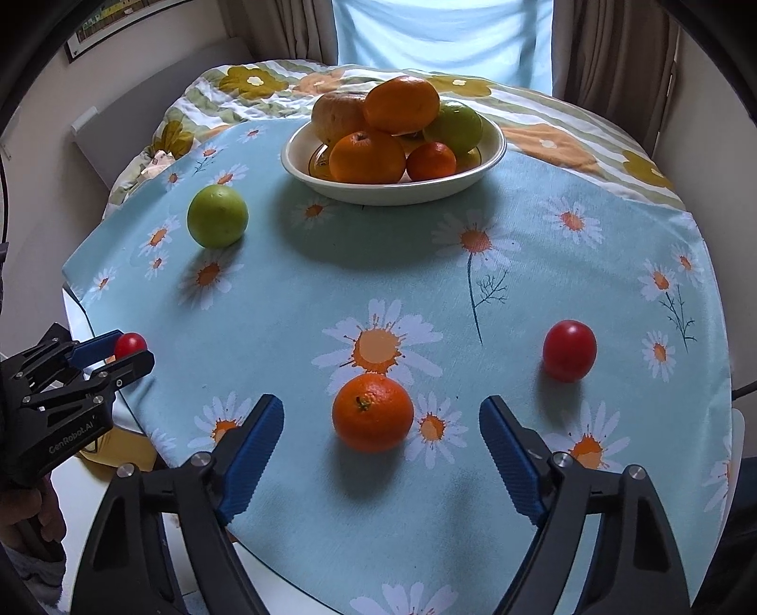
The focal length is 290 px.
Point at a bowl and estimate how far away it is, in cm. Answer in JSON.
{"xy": [303, 144], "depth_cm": 23.9}
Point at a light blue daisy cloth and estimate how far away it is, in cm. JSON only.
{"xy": [443, 297], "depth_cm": 17.0}
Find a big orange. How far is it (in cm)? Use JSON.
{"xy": [372, 415], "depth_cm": 11.3}
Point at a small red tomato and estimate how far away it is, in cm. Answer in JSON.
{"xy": [568, 353], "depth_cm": 12.1}
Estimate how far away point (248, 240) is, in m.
0.215
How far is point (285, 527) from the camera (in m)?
0.115
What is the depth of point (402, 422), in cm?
11.7
